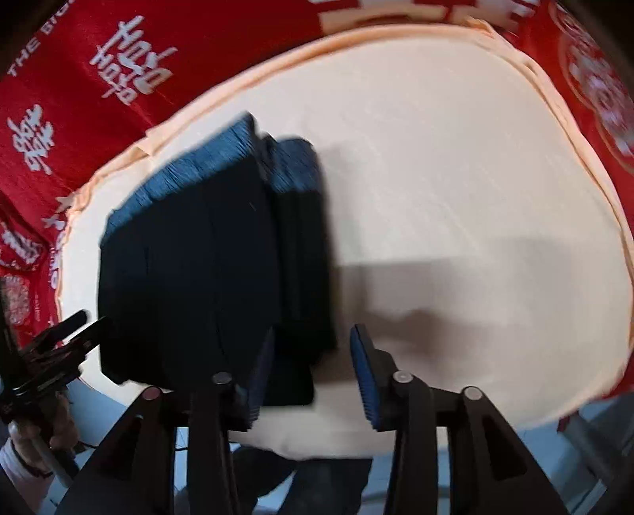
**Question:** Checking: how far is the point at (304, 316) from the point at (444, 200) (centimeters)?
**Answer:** approximately 14 centimeters

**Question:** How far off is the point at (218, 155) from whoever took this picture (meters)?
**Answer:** approximately 0.14 meters

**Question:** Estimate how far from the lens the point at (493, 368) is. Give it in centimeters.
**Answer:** approximately 15 centimeters

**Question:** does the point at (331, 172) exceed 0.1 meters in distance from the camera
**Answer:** yes

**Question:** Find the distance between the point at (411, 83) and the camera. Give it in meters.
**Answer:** approximately 0.18 meters

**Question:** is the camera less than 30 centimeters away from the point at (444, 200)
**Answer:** yes

